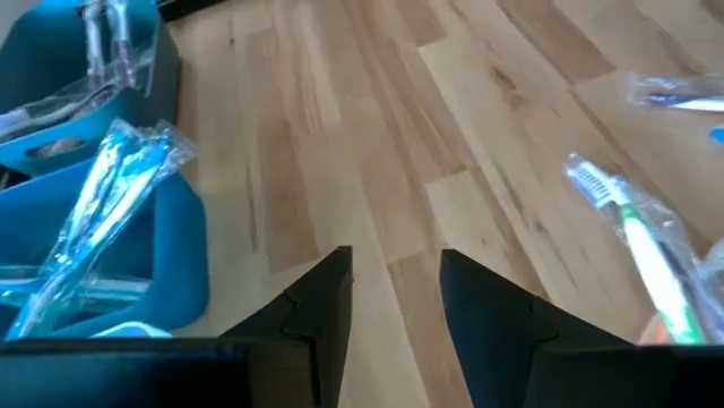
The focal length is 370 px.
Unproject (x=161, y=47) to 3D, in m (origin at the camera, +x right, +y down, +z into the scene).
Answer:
(-0.206, -0.162, 0.368)

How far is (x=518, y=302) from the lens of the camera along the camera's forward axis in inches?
2.83

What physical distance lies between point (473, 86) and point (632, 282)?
0.193 m

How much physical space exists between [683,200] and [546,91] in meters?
0.125

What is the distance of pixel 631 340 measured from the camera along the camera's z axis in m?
0.202

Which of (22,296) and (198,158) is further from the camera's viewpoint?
(198,158)

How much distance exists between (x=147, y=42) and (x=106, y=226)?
276mm

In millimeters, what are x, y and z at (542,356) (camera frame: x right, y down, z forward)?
(27, 23, 56)

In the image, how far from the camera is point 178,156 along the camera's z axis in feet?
0.791

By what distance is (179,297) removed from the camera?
0.233 m

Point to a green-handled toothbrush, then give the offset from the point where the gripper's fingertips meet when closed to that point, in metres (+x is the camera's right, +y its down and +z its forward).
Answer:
(651, 255), offset (0.149, 0.007, 0.091)

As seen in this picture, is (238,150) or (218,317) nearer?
(218,317)

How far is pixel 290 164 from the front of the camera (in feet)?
1.046

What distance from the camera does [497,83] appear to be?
0.314m

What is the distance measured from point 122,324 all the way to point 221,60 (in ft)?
1.054

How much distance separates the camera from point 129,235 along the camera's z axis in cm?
25.7

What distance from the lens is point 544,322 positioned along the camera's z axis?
0.064 metres

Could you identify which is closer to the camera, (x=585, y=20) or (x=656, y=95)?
(x=656, y=95)
